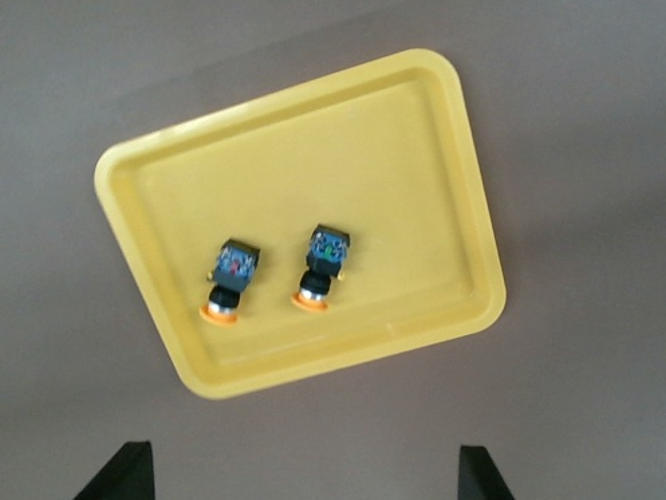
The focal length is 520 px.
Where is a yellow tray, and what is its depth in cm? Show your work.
Pixel: (362, 150)
Edges: (139, 286), (480, 178)
Span in the image = √((480 - 139)² + (286 - 178)²) = 358 px
True span ≈ 33.3 cm
Distance from the camera = focal length · true span / span in the image = 520 · 33.3 / 358 = 48.4 cm
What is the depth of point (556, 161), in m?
0.48
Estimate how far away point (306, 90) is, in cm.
44.6
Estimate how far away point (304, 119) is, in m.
0.47
